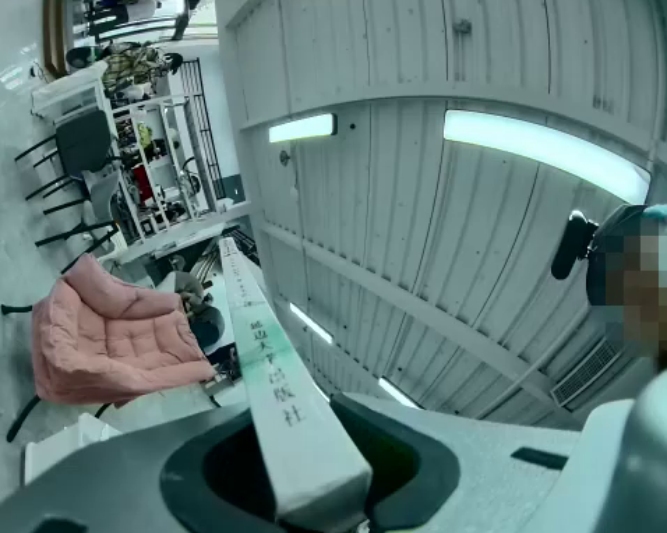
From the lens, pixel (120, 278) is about 2.26 m away.
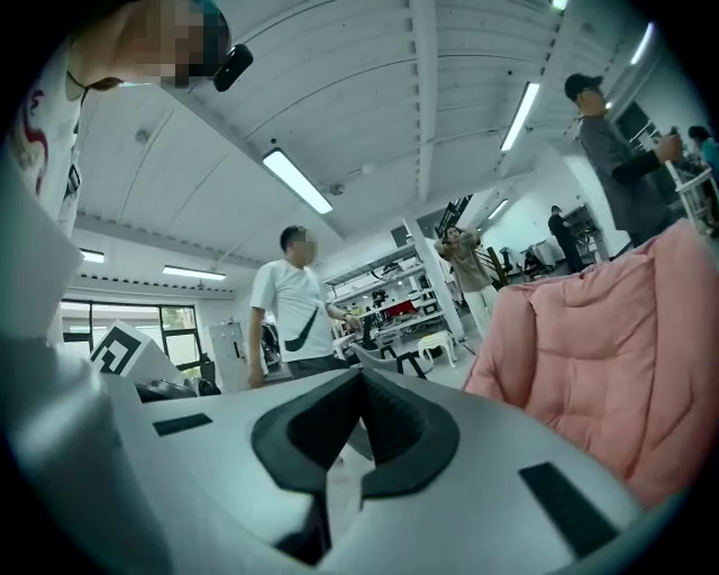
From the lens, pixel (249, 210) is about 2.13 m away.
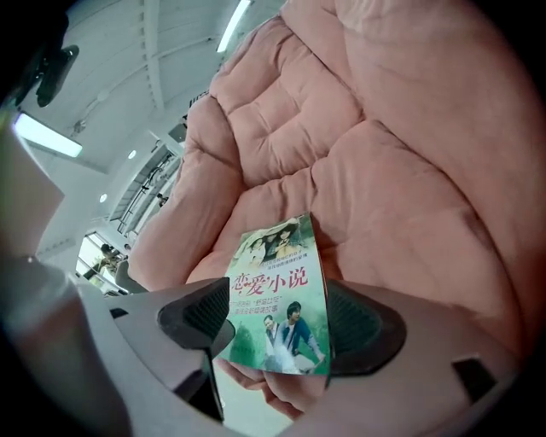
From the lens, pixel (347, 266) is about 0.15 m away.
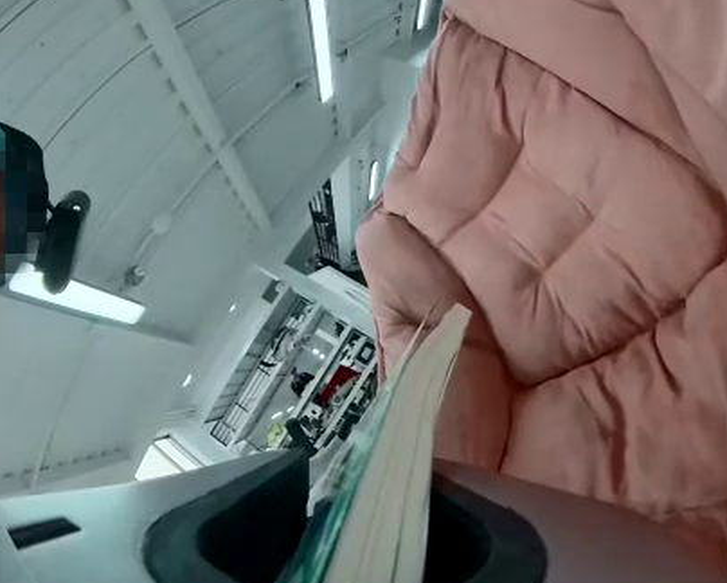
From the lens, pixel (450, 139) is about 0.41 m away.
